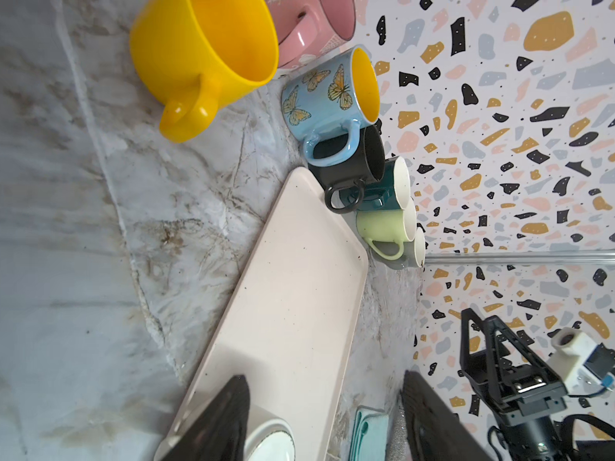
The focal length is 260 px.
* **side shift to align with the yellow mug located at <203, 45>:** 0.081m to the left.
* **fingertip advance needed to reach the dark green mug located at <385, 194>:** 0.341m.
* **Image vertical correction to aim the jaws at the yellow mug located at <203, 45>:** Up.
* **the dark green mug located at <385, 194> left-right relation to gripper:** Right.
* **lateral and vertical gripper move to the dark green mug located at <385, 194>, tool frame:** 0.096m to the right and 0.034m down.
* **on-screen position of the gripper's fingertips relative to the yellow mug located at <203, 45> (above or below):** Below.
